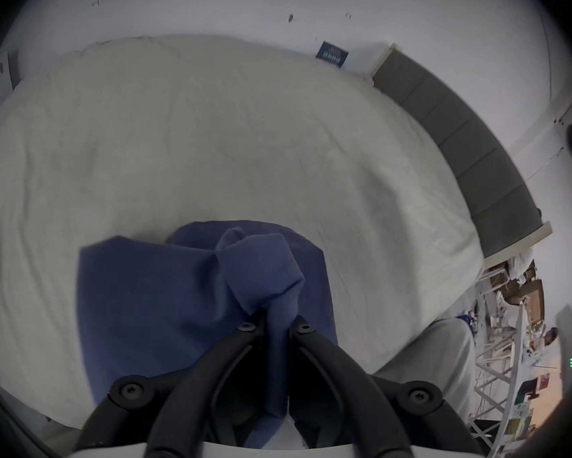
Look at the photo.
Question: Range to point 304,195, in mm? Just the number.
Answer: 251

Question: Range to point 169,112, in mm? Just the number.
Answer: 223

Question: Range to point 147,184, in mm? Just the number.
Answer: 172

